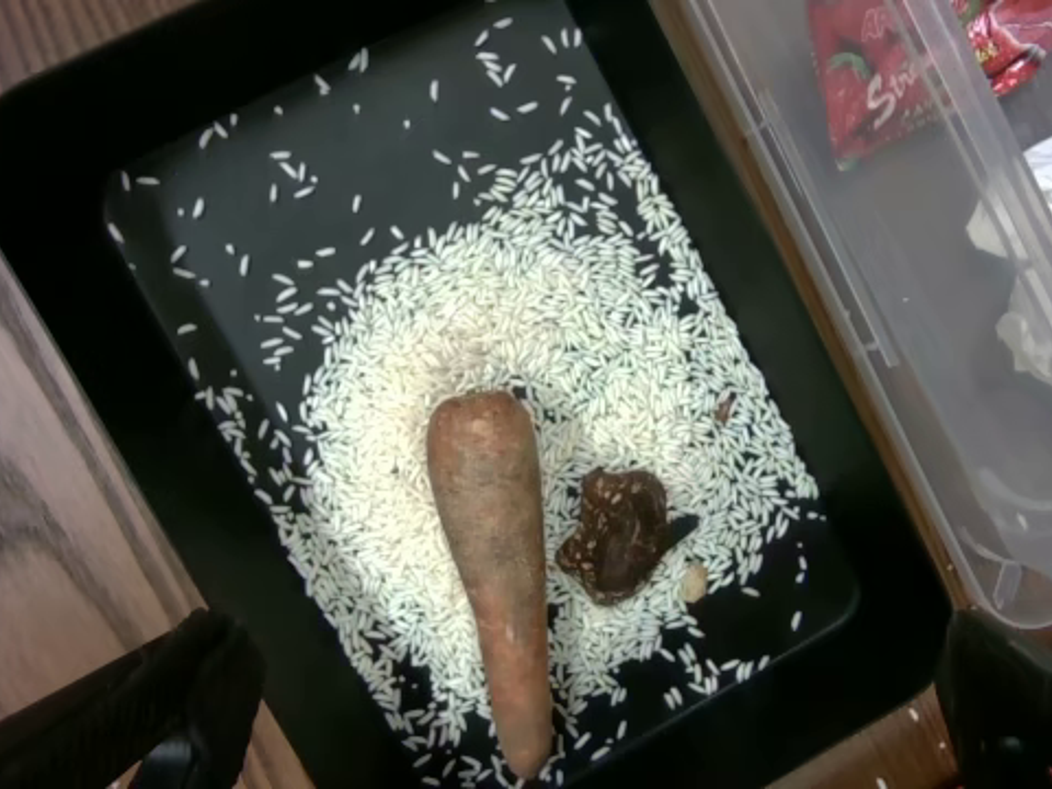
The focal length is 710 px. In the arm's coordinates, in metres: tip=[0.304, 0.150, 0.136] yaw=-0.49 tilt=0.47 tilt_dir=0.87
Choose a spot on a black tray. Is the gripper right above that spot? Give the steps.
Black tray: at (49, 154)
Where the gripper would land: (550, 497)
Gap right in the picture ~ -0.144 m
Gap up in the picture ~ 0.101 m
Picture right, in the arm's axes = (cos(yaw), sin(yaw)) = (cos(-0.49), sin(-0.49)) = (0.882, -0.471)
Picture up, in the arm's axes = (-sin(yaw), cos(yaw)) = (0.471, 0.882)
Move = gap right * picture right + gap up * picture up = -0.144 * (0.882, -0.471) + 0.101 * (0.471, 0.882) = (-0.079, 0.157) m
Target = tip + move = (0.304, 0.150) + (-0.079, 0.157) = (0.225, 0.307) m
Length of the move = sqrt((-0.079)**2 + 0.157**2) = 0.176 m
Lined up (within 0.02 m)? 0.176 >= 0.02, so no
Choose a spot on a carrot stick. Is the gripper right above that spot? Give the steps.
Carrot stick: at (496, 551)
Where the gripper would land: (550, 497)
Gap right in the picture ~ -0.017 m
Gap up in the picture ~ -0.011 m
Picture right, in the arm's axes = (cos(yaw), sin(yaw)) = (cos(-0.49), sin(-0.49)) = (0.882, -0.471)
Picture up, in the arm's axes = (-sin(yaw), cos(yaw)) = (0.471, 0.882)
Move = gap right * picture right + gap up * picture up = -0.017 * (0.882, -0.471) + (-0.011) * (0.471, 0.882) = (-0.020, -0.002) m
Target = tip + move = (0.304, 0.150) + (-0.020, -0.002) = (0.284, 0.148) m
Length of the move = sqrt((-0.020)**2 + (-0.002)**2) = 0.02010 m
Lined up (within 0.02 m)? 0.02010 >= 0.02, so no
